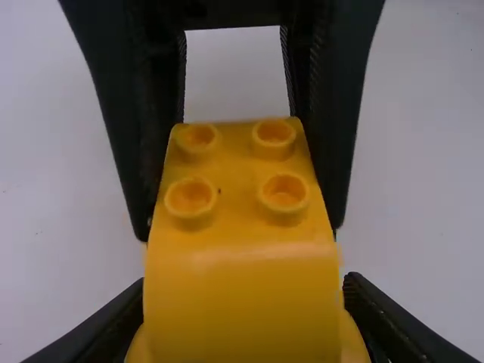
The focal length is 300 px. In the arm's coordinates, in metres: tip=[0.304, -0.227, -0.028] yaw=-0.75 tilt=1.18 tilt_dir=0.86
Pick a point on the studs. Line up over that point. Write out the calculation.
Studs: at (281, 191)
Going straight down, the gripper lands at: (250, 291)
Gap right in the image: about 0.011 m
Gap up in the image: about 0.000 m
Image right, in the arm's axes = (cos(yaw), sin(yaw)) = (cos(-0.75), sin(-0.75)) = (0.732, -0.682)
Image up, in the arm's axes = (-sin(yaw), cos(yaw)) = (0.682, 0.732)
Move = gap right * image right + gap up * image up = 0.011 * (0.732, -0.682) + 0.000 * (0.682, 0.732) = (0.008, -0.008) m
Goal = tip + move = (0.304, -0.227) + (0.008, -0.008) = (0.312, -0.235) m
Distance to move = sqrt(0.008^2 + (-0.008)^2) = 0.011 m
Lined up to begin with (within 0.02 m)? 0.011 < 0.02, so yes
